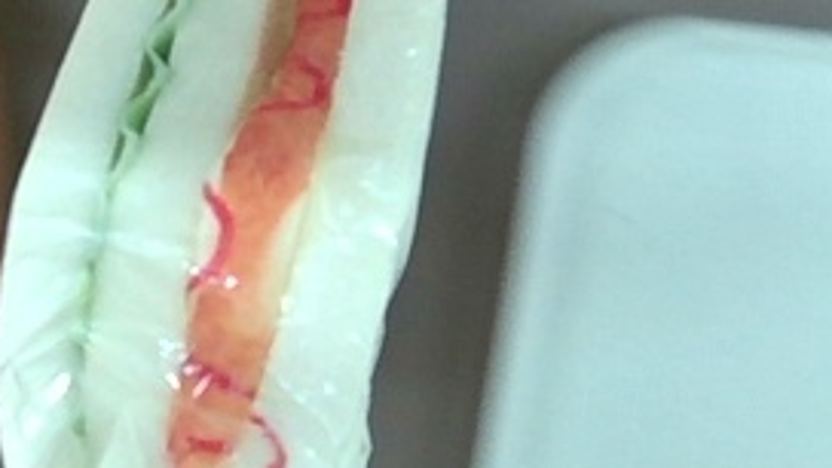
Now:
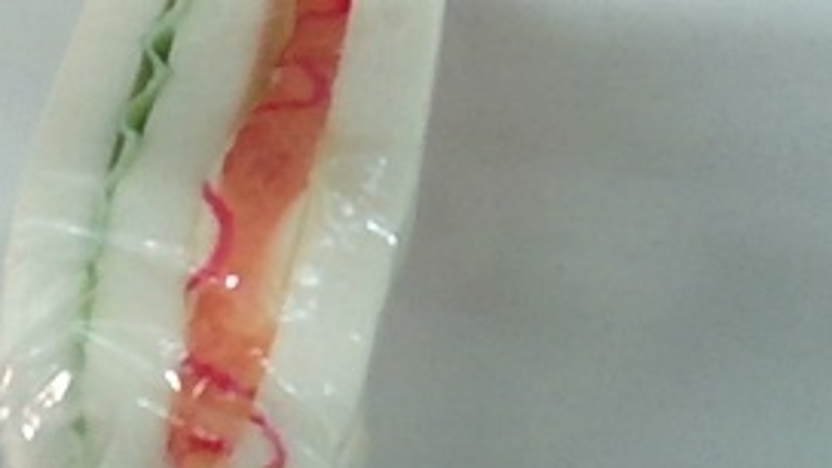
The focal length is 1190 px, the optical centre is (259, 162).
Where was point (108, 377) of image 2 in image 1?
moved
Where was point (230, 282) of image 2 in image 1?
moved
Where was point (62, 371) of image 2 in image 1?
moved
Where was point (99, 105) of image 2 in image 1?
moved
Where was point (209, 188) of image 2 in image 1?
moved
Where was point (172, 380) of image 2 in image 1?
moved
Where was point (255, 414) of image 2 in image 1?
moved
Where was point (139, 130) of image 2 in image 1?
moved
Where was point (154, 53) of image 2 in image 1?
moved
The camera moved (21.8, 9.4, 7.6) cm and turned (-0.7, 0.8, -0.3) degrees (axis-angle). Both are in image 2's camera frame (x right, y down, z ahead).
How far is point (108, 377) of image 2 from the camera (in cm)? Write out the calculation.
In image 1: it moved, so can't triangulate
Estimated depth ≈ 12.6 cm
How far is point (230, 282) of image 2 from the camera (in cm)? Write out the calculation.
In image 1: it moved, so can't triangulate
Estimated depth ≈ 12.9 cm
